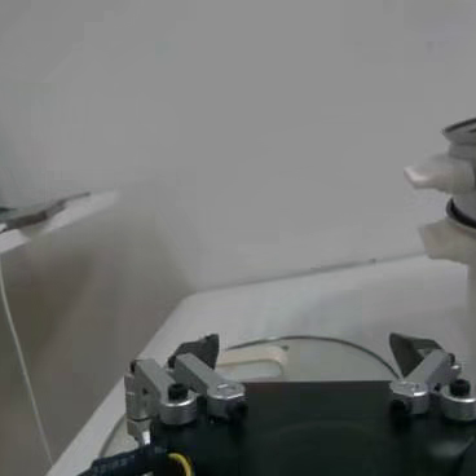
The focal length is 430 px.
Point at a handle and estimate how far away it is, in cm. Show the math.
Pixel: (444, 173)
Edges: (408, 167), (473, 177)
Size in the image = sqrt((473 - 408)^2 + (177 - 167)^2) = 66 px
Physical size: about 5.4 cm
Distance from the camera = focal length * physical size / size in the image = 430 * 5.4 / 66 = 35.2 cm
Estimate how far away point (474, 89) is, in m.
0.639
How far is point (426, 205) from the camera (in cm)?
69.4
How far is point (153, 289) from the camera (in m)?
0.783
